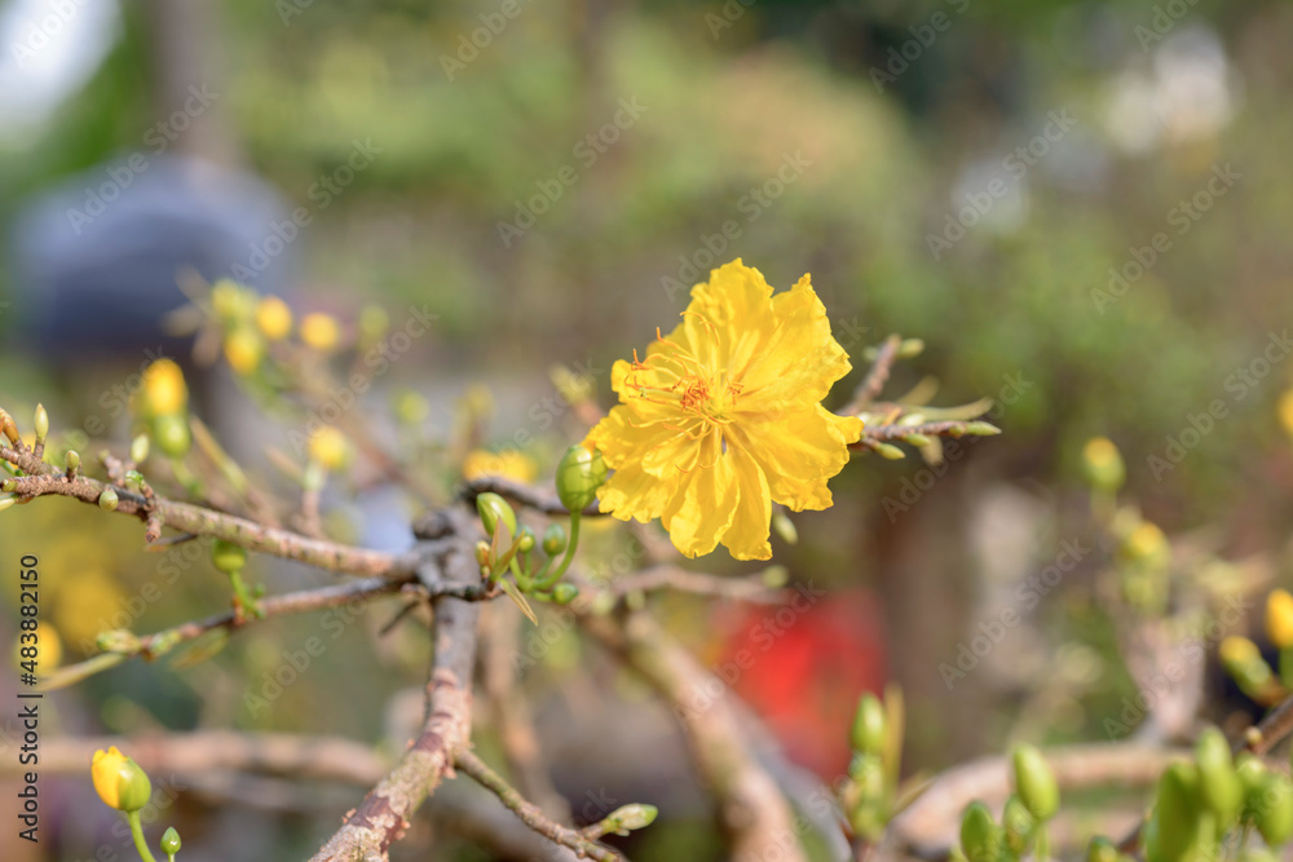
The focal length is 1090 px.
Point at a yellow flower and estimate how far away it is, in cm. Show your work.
Pixel: (727, 418)
Endpoints: (667, 529), (804, 275)
Span in the image = √((804 − 667)² + (529 − 275)²) = 289 px
Physical span ≈ 3.9 cm
Distance = focal length × physical span ÷ span in the image = 1090 × 3.9 ÷ 289 = 14.7 cm
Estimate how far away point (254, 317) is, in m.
0.220
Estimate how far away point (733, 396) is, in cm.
14.9
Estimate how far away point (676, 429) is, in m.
0.149
